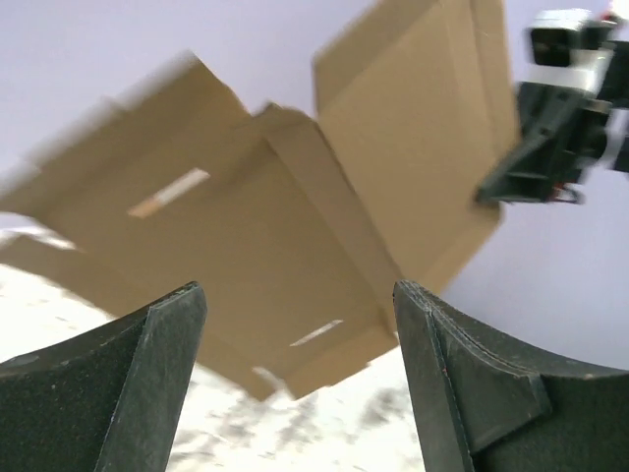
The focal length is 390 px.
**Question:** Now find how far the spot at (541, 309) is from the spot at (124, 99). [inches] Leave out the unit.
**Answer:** 33.4

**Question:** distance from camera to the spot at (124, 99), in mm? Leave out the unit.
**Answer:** 583

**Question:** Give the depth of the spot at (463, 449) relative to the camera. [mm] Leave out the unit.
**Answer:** 82

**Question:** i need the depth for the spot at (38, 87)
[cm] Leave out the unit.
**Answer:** 49.8

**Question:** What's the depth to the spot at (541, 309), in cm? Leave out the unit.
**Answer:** 77.2

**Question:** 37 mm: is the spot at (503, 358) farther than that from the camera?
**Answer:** Yes

